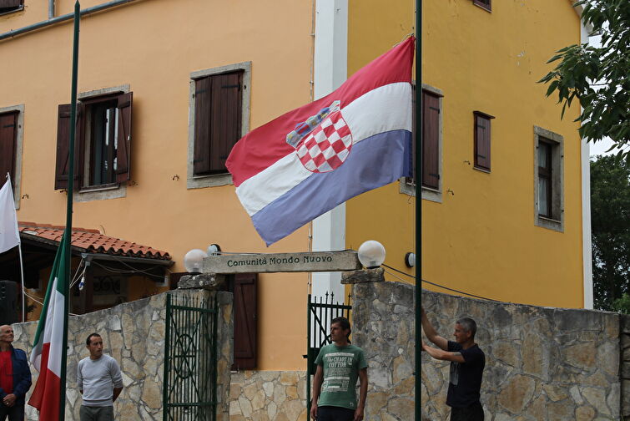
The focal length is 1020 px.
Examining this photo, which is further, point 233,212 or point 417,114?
point 233,212

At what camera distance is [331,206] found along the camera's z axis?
968 cm

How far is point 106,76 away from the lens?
18234 millimetres

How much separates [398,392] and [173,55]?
8254 mm

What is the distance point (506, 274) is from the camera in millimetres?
18484

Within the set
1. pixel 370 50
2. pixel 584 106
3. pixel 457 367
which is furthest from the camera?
pixel 370 50

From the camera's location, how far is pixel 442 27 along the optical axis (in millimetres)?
17609

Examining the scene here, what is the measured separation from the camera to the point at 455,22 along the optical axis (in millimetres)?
17938

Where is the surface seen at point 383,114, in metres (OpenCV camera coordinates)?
(0.65, -0.91, 9.65)

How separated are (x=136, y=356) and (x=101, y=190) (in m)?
4.98

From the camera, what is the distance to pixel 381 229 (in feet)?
52.0

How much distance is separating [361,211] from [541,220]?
5.40 m

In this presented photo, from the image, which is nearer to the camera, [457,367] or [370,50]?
[457,367]

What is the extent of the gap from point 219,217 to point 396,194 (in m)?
2.86

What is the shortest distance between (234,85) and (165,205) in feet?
7.76

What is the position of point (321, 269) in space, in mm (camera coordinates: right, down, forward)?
(74, 649, 11297)

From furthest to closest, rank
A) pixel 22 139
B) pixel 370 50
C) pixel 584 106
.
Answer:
pixel 22 139, pixel 370 50, pixel 584 106

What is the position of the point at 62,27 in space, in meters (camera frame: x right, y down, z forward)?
(-4.72, -3.40, 19.09)

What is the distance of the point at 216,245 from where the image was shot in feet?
53.3

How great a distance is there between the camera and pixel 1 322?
1053 centimetres

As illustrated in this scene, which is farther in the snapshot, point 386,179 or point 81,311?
point 81,311

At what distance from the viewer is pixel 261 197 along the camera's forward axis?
10.3m

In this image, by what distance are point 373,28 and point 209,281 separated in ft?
19.3
